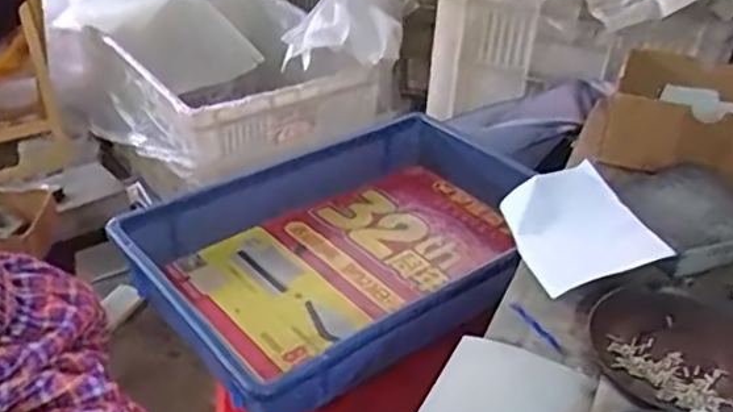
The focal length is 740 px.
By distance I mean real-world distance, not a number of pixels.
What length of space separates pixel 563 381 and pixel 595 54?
77.3 cm

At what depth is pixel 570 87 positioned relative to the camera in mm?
1051

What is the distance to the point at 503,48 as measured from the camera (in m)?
1.173

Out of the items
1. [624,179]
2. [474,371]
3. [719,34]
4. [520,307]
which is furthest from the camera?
[719,34]

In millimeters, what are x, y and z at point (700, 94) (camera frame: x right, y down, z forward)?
(323, -108, 728)

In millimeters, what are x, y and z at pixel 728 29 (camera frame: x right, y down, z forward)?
(529, -258, 1103)

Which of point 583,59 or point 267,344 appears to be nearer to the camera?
point 267,344

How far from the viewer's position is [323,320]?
2.353 ft

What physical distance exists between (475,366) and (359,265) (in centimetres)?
33.0

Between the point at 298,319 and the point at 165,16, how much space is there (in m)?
1.177

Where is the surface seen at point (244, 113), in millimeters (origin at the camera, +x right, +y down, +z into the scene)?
(-218, -164, 1322)

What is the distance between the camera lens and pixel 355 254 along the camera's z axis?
805 mm

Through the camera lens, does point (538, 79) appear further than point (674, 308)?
Yes

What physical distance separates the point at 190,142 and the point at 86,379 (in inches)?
40.63

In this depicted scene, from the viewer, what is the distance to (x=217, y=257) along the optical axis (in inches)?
31.09

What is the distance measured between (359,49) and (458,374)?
1.059 m

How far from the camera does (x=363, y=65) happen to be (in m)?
1.447

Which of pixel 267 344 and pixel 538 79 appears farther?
pixel 538 79

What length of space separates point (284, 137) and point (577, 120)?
24.86 inches

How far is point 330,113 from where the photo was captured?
1.427 meters

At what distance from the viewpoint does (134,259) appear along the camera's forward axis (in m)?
0.668

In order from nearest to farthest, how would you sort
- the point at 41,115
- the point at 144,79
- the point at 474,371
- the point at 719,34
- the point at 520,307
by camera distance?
1. the point at 474,371
2. the point at 520,307
3. the point at 719,34
4. the point at 144,79
5. the point at 41,115

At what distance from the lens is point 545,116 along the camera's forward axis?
98.0 cm
